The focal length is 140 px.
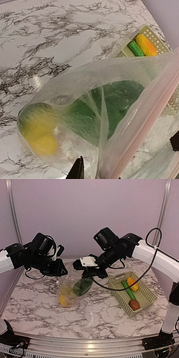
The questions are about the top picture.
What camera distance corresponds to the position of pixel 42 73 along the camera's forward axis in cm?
34.8

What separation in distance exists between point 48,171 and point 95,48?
0.381 meters

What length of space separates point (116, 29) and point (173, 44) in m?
0.369

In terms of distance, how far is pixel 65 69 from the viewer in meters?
0.374

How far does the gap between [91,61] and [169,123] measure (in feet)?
1.255

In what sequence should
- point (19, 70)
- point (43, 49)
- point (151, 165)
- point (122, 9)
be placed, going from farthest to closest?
point (122, 9) → point (151, 165) → point (43, 49) → point (19, 70)

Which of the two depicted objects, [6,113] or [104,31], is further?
[104,31]

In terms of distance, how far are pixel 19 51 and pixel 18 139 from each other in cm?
23.5

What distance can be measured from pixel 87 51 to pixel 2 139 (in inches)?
13.56

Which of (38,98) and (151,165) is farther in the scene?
(151,165)

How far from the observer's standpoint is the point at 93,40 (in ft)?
1.422

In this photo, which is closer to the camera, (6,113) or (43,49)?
(6,113)

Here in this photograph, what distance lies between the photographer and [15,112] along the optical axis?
30.0cm

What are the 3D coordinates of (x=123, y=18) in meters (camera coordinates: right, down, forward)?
(0.146, -0.308, 0.525)

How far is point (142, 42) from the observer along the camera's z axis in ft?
1.496

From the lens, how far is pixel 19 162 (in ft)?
0.882

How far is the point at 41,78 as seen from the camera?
344 mm

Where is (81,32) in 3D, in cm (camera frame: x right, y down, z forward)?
(-2.8, -18.8, 42.5)

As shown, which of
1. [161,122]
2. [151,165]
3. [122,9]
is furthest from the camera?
[122,9]

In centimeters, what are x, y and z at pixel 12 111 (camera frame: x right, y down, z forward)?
(-19.0, 5.2, 29.8)

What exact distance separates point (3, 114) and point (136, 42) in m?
0.492

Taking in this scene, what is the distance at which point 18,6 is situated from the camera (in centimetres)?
37.0

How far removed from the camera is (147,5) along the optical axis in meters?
0.653
